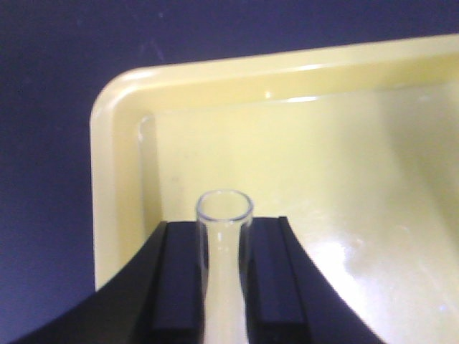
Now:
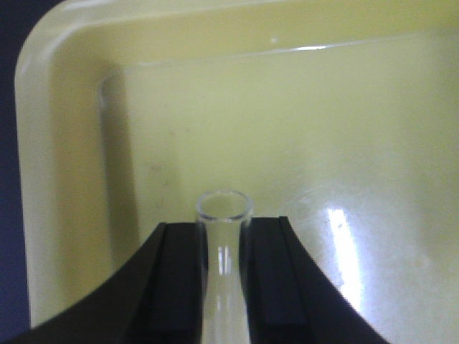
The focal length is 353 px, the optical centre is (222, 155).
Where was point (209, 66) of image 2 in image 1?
[211, 113]
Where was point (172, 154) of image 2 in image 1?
[186, 171]
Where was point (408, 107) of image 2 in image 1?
[345, 139]
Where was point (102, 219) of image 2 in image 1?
[139, 214]
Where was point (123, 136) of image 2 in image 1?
[153, 159]
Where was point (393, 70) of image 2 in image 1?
[334, 115]
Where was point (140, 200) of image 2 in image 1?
[165, 202]
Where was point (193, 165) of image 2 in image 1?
[201, 179]
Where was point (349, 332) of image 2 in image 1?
on the gripper
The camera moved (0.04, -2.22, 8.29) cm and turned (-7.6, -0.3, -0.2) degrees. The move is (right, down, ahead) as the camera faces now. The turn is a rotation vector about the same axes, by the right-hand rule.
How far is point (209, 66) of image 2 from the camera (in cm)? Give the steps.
Same point in image 1: (211, 113)
Lens distortion: small
Corrected for the turn = (211, 113) rotated by (7.6, 0.3, 0.2) degrees = (213, 64)
Shift in x = 213 - 209 = 4 px, too small to triangulate
Estimated depth ≈ 18.1 cm
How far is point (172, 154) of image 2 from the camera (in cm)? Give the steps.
Same point in image 1: (186, 171)
Lens distortion: small
Corrected for the turn = (186, 171) rotated by (7.6, 0.3, 0.2) degrees = (188, 124)
Shift in y = 124 - 154 = -30 px
Pixels from centre = 124 - 155 = -31 px
Depth = (focal length * move down - pixels from centre * move ahead) / shift = (353 * (-2.22) - (-31) * 8.29) / (-30) = (-783.66 - (-256.99)) / (-30) = -526.67 / (-30) = 17.6 cm
